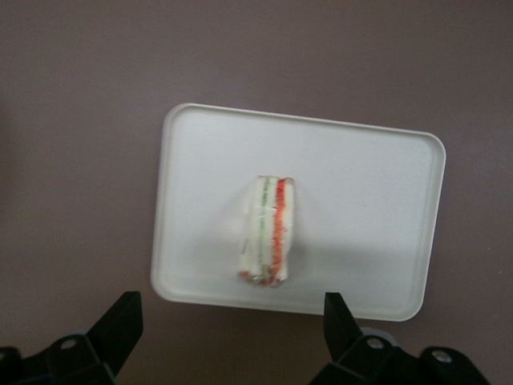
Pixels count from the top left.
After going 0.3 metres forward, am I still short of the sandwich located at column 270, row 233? no
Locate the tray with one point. column 369, row 216
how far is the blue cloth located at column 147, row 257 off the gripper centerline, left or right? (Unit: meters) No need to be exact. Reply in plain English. This photo doesn't show any blue cloth.
